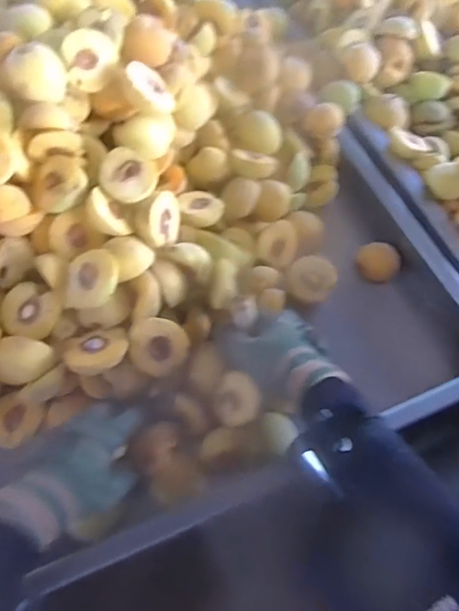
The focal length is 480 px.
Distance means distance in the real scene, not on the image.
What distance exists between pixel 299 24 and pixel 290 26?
17mm

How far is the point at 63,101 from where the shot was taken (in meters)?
0.521

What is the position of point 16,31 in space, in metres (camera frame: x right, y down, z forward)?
(-0.241, -0.311, 0.531)

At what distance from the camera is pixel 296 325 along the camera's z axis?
0.511m

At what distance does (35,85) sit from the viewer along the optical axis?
0.486m

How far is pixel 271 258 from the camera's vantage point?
64.6 centimetres

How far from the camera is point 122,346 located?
503 mm

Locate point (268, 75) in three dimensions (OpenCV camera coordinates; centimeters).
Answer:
(5.9, -35.2, 72.1)

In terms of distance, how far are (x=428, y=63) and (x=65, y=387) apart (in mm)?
766

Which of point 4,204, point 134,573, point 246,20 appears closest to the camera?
point 4,204

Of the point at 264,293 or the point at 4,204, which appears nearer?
the point at 4,204

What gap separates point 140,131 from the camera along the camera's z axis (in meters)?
0.556

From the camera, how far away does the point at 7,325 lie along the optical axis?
1.650ft

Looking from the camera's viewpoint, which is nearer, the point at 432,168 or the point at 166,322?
the point at 166,322

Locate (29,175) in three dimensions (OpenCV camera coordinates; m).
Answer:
(-0.222, -0.144, 0.526)

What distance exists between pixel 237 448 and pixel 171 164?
1.180ft

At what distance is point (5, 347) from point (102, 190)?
0.193 metres

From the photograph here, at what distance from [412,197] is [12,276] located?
530 millimetres

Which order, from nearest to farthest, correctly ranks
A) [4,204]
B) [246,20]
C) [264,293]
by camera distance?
1. [4,204]
2. [264,293]
3. [246,20]

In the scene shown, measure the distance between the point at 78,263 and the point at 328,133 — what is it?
429 mm

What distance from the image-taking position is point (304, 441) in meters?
0.456

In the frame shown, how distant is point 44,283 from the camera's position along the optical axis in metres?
0.505
